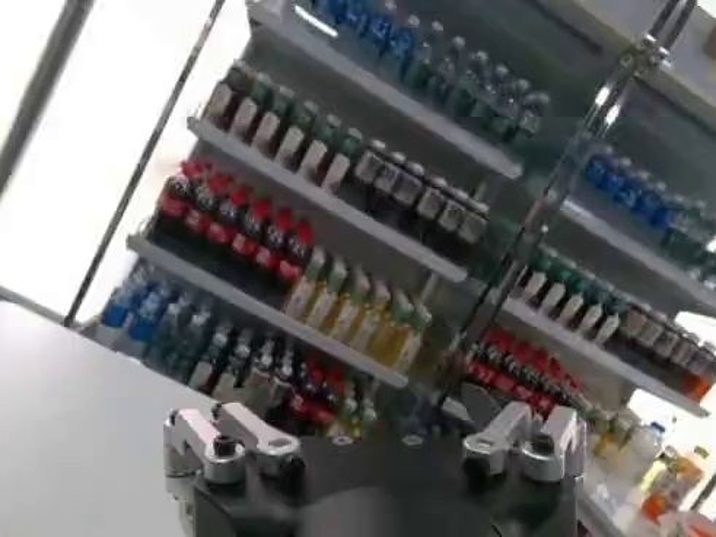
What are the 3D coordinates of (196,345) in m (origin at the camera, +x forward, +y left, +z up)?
(1.335, 0.456, -0.216)

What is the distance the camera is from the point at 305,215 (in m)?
1.637

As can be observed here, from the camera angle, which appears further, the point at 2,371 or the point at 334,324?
the point at 334,324

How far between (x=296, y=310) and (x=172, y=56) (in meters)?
1.129

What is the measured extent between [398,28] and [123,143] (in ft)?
3.707

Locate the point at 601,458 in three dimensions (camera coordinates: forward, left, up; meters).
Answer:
(1.576, -0.791, -0.619)

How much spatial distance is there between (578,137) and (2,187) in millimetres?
1971

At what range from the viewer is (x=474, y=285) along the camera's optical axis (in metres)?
1.365

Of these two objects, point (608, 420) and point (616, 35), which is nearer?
point (616, 35)

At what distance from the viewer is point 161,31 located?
5.773ft

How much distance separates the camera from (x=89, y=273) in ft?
3.830

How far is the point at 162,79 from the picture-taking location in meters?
1.792

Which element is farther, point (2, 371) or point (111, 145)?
point (111, 145)

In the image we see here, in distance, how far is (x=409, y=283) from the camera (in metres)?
1.753

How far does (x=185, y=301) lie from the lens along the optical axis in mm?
1410

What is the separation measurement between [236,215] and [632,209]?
1210 mm

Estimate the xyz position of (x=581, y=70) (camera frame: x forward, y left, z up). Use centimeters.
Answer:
(140.7, -64.0, 56.8)

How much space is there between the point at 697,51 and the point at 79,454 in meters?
1.671

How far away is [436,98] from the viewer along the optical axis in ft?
4.616

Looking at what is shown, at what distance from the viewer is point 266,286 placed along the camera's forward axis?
137.6 centimetres

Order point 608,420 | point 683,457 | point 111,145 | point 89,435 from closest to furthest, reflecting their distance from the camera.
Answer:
point 89,435
point 683,457
point 608,420
point 111,145

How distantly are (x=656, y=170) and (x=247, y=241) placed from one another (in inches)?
55.09

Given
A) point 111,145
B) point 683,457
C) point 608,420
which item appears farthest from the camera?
point 111,145
